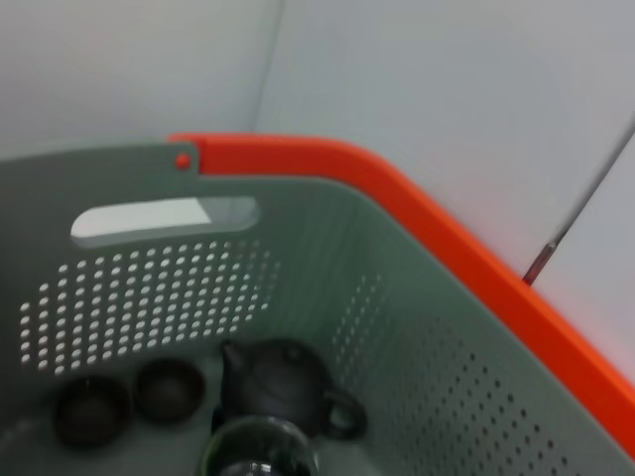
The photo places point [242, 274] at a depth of 42.4 cm.
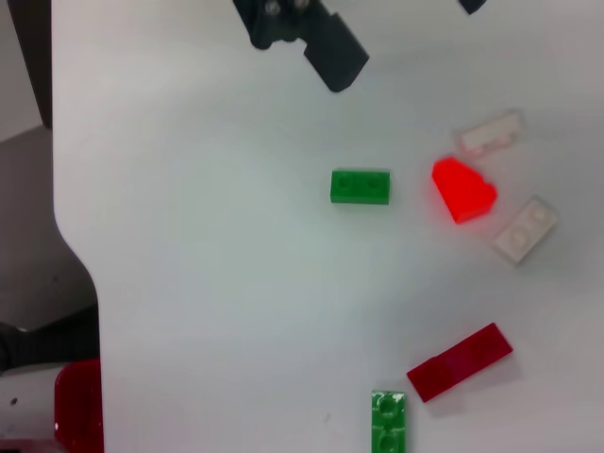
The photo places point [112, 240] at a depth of 32.3 cm.
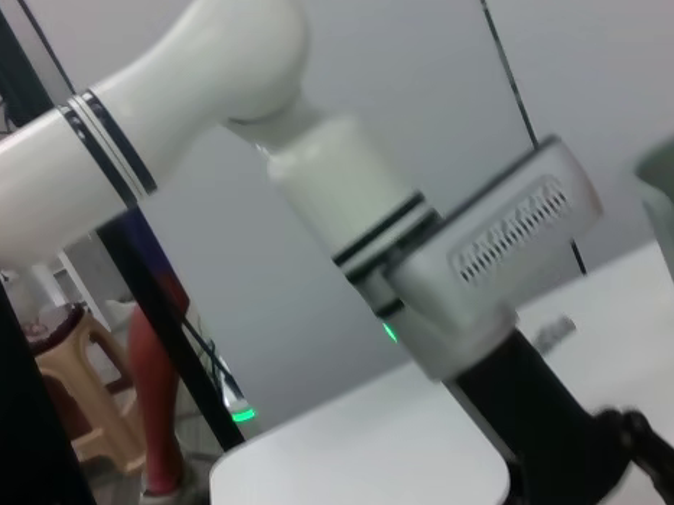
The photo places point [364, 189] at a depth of 45.6 cm.
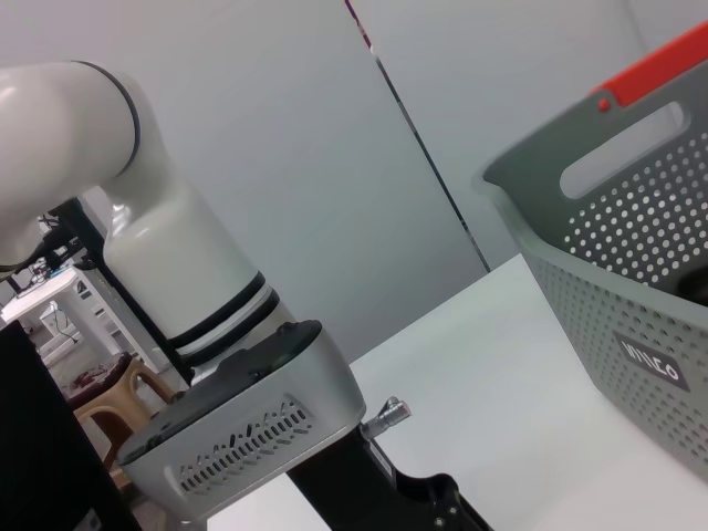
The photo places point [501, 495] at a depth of 48.0 cm.
